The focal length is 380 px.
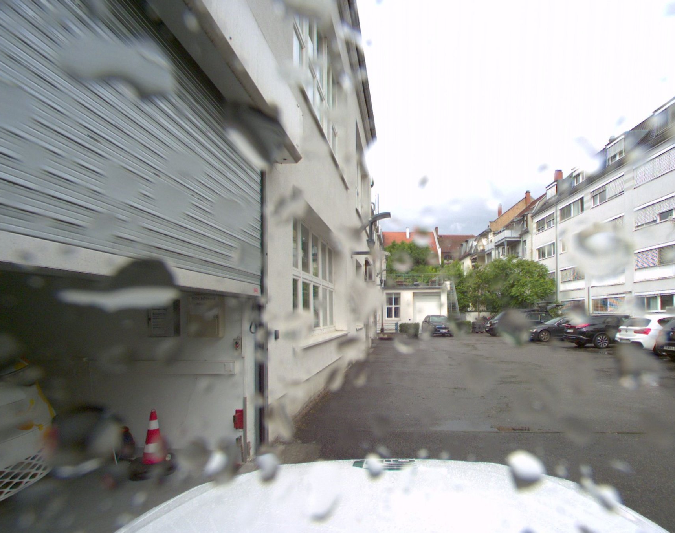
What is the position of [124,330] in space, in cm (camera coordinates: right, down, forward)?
(-225, 70, 429)

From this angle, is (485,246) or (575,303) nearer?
(575,303)

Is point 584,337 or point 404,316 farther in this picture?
point 404,316

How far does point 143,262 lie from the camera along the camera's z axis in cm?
233

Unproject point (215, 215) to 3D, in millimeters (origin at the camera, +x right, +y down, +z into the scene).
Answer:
(-946, -376, 3229)

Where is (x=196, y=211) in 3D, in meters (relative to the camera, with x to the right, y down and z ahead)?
(-0.98, -0.37, 2.91)

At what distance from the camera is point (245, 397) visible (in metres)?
3.96

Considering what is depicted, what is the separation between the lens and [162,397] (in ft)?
13.5

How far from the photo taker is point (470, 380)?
25.6 ft

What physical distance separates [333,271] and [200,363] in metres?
6.16

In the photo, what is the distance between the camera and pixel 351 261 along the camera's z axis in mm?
10700

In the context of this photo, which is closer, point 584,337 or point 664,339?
point 664,339

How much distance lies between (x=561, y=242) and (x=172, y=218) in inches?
1629

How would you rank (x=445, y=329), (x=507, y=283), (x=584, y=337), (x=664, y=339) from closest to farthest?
(x=664, y=339) → (x=584, y=337) → (x=445, y=329) → (x=507, y=283)

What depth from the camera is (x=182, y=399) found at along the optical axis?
4.07 m

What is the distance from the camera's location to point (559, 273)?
36.5 meters

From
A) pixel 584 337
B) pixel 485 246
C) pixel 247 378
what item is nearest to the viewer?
pixel 247 378

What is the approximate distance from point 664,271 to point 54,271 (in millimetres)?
31432

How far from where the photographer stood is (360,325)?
519 inches

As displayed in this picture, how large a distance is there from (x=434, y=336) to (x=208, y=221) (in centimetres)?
2323

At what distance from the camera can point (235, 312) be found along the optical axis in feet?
13.4

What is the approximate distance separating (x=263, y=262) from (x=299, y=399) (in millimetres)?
2291

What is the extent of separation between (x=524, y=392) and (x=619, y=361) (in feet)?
22.4
